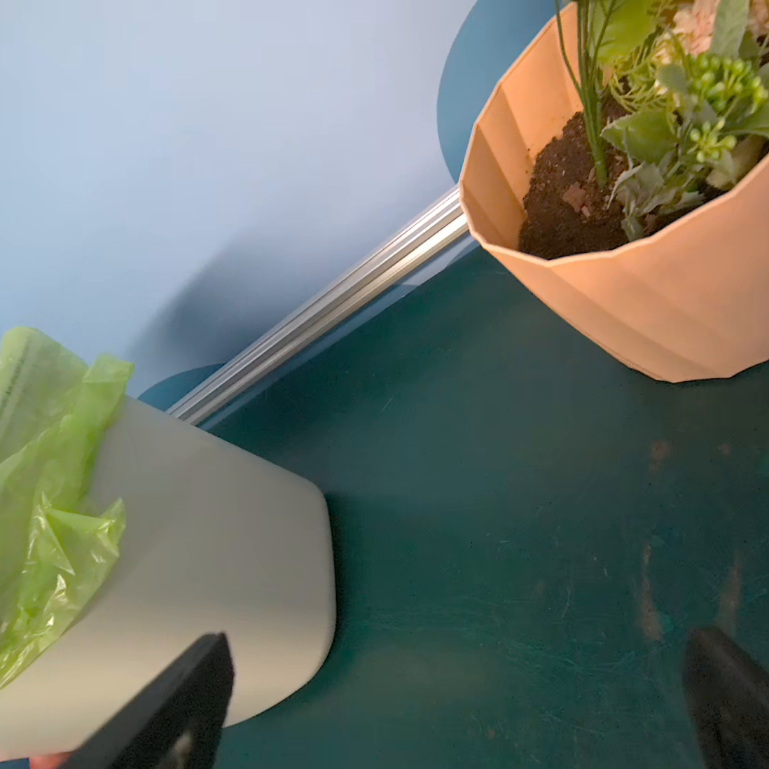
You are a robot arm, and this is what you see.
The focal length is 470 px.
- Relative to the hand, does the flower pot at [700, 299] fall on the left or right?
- right
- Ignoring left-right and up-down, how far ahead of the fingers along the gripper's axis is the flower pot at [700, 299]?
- approx. 15.8 centimeters
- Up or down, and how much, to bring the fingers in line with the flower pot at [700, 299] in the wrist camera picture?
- up 2.0 centimeters
